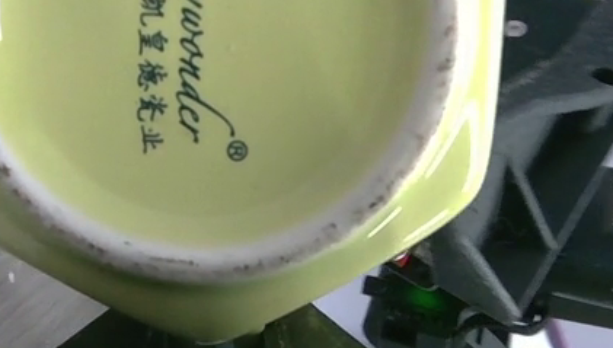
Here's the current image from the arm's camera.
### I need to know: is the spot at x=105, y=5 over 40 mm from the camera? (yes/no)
yes

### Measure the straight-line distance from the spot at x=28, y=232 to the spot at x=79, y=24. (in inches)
around 1.1 in

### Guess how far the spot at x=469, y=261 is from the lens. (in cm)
around 15.7 cm

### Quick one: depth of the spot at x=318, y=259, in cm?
around 8.3 cm

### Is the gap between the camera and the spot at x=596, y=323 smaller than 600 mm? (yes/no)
yes

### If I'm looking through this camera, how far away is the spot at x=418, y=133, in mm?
around 79 mm

